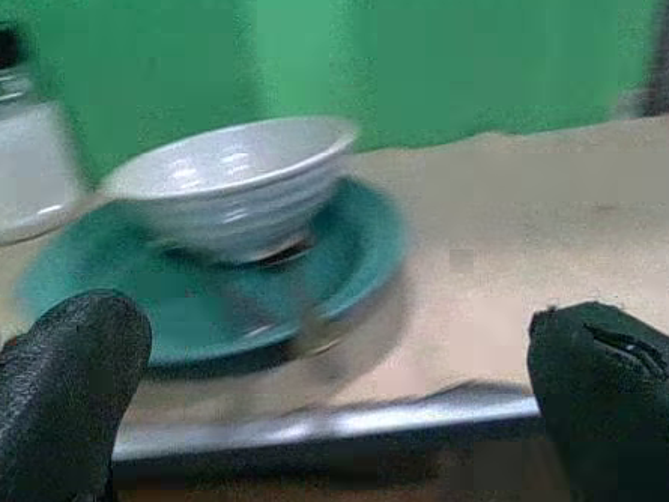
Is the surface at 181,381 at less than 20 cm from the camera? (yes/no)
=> no
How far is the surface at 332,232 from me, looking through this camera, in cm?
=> 39.2 cm
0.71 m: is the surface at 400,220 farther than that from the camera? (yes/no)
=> no
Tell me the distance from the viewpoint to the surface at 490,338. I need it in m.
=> 0.308 m
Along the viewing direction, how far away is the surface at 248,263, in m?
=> 0.371 m
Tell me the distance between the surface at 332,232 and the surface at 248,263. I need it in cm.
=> 5.8 cm
